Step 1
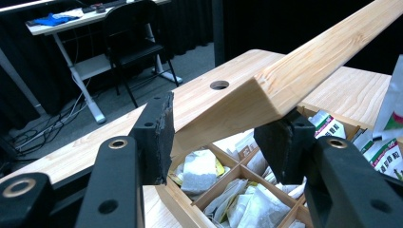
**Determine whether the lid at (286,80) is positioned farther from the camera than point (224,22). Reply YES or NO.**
NO

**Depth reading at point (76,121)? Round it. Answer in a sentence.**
It's about 1.73 m away.

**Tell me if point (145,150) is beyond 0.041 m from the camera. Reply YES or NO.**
YES

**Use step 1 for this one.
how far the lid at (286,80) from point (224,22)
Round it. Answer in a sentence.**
The distance is about 1.12 m.

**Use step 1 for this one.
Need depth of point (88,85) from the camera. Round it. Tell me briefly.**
2.01 m, roughly.

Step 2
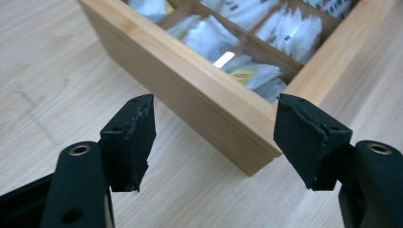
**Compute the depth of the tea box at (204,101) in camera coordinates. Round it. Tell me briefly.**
0.15 m from the camera.

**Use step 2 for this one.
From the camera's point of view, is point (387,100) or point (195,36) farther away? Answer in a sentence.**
Point (387,100) is more distant.

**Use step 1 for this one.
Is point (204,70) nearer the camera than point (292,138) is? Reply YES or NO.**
NO

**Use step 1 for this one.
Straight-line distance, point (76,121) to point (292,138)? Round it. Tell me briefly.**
About 1.98 m.

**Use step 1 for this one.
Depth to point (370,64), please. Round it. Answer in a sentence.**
It's about 0.67 m away.

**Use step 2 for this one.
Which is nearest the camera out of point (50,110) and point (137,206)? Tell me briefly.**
Looks like point (137,206).

